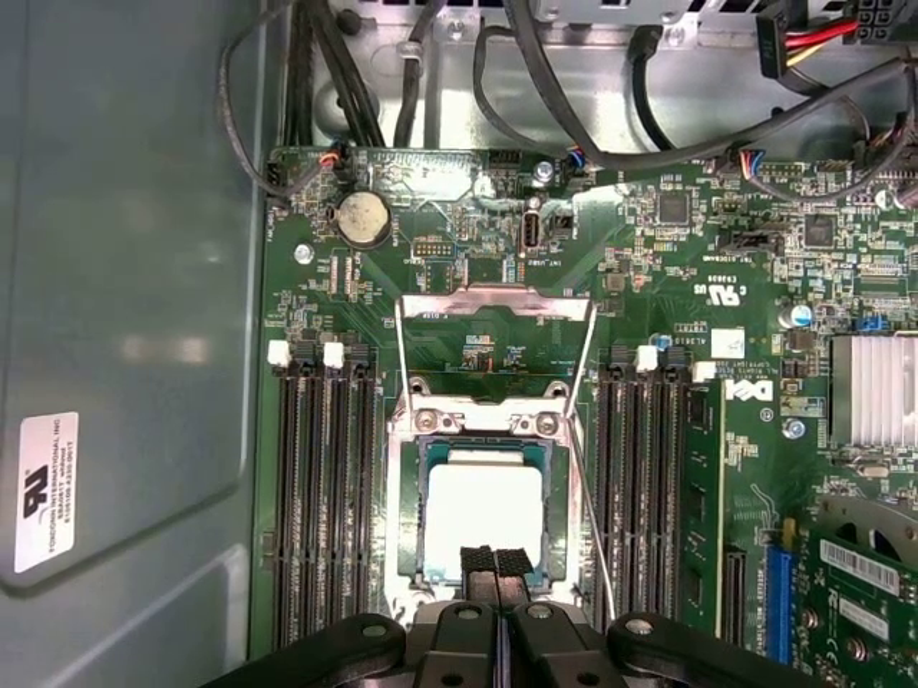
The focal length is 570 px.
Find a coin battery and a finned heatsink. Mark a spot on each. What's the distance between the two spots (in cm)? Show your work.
Coin battery: pixel (362, 215), depth ≈ 22.1 cm
Finned heatsink: pixel (874, 389), depth ≈ 20.7 cm
Difference across the image ≈ 20.2 cm
Depth difference = 22.1 - 20.7 = 1.4 cm
Distance = sqrt(difference across the image^2 + depth difference^2) = sqrt(20.2^2 + 1.4^2) = 20.2 cm
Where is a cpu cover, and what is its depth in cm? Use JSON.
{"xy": [495, 301], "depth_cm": 21.8}
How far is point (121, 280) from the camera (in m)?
0.14
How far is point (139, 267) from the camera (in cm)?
14.6
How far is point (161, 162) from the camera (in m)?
0.15
